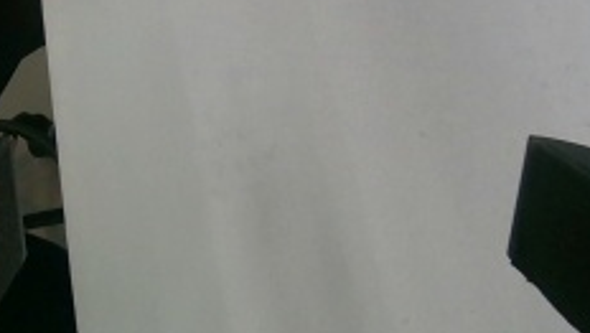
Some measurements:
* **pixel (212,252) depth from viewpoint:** 211 mm
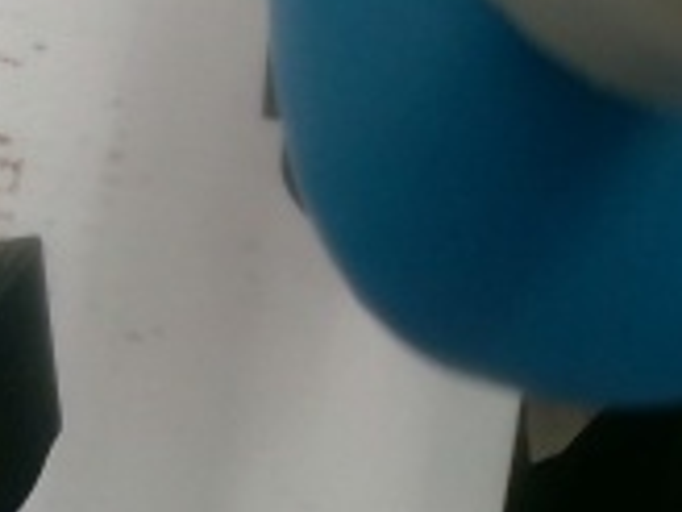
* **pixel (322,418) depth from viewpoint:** 382 mm
